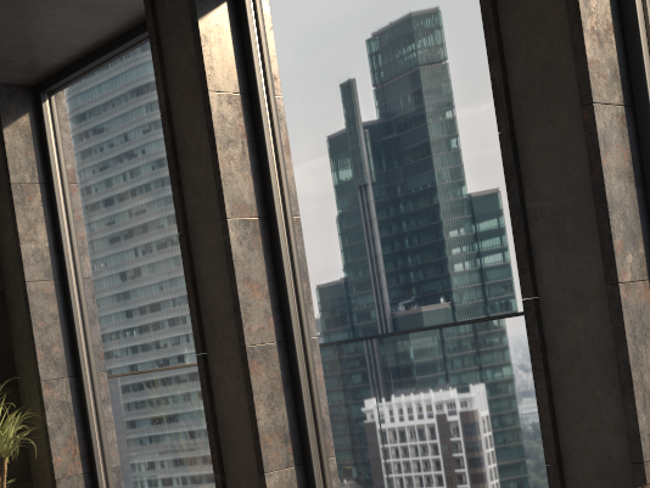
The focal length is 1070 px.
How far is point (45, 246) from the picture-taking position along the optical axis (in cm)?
651

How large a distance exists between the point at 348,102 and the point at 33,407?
115 inches

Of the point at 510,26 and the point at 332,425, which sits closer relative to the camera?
the point at 510,26

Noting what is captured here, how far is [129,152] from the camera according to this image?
607 cm

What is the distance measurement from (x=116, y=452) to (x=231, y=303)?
1745mm

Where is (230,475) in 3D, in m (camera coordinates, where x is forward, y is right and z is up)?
(5.14, -0.46, -1.12)

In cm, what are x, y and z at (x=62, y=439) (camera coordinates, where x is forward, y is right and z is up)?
(633, -159, -118)

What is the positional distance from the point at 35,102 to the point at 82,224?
0.84 meters

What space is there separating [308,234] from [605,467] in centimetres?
190

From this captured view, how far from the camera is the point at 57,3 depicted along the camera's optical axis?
5.38 m

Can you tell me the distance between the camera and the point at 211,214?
5169 mm

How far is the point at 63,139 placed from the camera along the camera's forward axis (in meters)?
6.53

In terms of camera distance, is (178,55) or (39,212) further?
(39,212)

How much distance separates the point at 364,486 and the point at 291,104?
181cm

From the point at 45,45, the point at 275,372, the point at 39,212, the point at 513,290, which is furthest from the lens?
the point at 39,212

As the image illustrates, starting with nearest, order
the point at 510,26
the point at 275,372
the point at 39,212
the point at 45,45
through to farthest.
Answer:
1. the point at 510,26
2. the point at 275,372
3. the point at 45,45
4. the point at 39,212

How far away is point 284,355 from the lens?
5141mm

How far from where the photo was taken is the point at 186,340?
227 inches

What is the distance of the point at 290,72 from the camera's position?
5.14 m

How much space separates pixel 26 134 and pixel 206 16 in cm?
192

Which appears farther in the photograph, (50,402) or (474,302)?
(50,402)

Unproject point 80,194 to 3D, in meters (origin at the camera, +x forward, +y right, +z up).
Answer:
(6.43, -1.46, 0.30)

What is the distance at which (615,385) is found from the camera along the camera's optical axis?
3702mm
